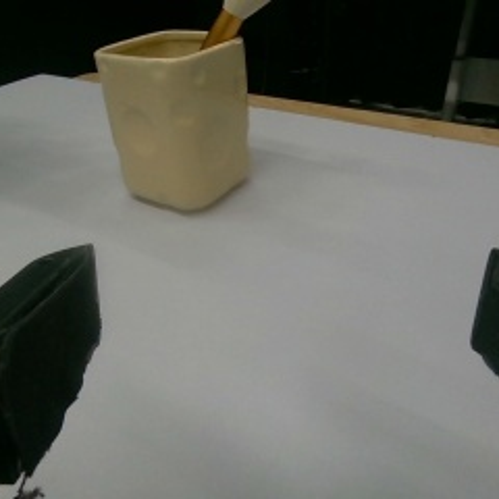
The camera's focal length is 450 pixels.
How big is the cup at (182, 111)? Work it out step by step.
Actual size ≈ 13.7 cm
Edges: (164, 32), (204, 207)
Apparent size = √((204 - 164)² + (207 - 32)²) = 180 px
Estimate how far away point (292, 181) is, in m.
0.370
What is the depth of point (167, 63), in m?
0.269
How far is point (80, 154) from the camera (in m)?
0.441
